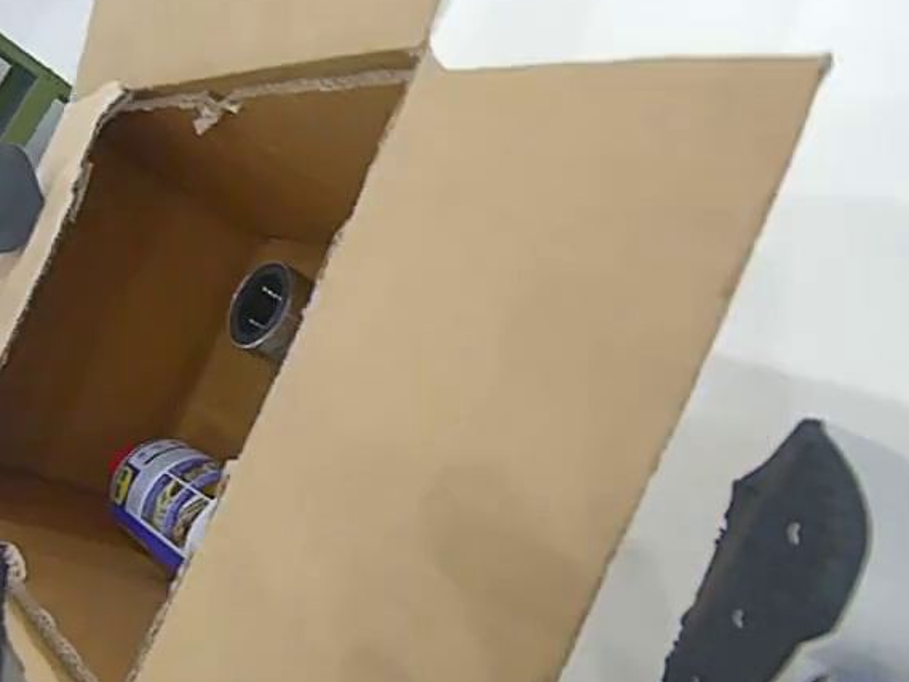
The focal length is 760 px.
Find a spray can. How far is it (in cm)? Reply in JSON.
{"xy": [166, 486], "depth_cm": 41.2}
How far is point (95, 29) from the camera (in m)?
0.440
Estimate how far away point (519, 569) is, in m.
0.155
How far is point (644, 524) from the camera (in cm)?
30.5
